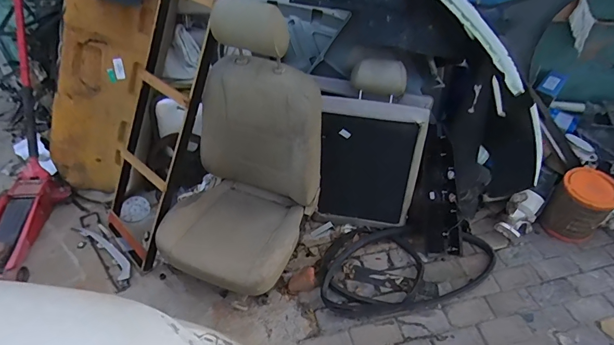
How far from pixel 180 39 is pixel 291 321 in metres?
1.372

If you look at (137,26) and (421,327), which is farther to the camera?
(137,26)

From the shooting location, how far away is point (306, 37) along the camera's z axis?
190.3 cm

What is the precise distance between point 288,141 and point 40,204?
1.311 m

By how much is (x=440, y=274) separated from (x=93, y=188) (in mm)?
1714

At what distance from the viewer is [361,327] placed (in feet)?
4.962

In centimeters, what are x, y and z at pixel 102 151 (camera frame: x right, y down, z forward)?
(-100.6, -10.4, 189.2)

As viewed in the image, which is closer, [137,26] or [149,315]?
[149,315]

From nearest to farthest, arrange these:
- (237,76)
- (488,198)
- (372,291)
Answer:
(237,76)
(372,291)
(488,198)

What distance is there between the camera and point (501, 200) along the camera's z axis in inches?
70.71

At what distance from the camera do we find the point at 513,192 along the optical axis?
1728mm

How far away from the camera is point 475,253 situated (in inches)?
68.54

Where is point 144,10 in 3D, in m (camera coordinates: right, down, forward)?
(-0.710, -0.710, 1.680)

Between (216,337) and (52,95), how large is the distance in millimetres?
1774

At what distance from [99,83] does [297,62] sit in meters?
0.961

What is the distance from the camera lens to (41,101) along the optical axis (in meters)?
1.974

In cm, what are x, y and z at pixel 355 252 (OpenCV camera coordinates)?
(22.3, 37.0, 178.5)

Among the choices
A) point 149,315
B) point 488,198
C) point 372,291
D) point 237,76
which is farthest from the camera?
point 488,198

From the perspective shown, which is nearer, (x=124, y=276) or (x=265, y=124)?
(x=265, y=124)

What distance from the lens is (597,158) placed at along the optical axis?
6.009ft

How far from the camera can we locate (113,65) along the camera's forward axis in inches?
70.85

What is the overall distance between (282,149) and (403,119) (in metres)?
0.527

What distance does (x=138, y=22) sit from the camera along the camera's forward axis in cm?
169.9
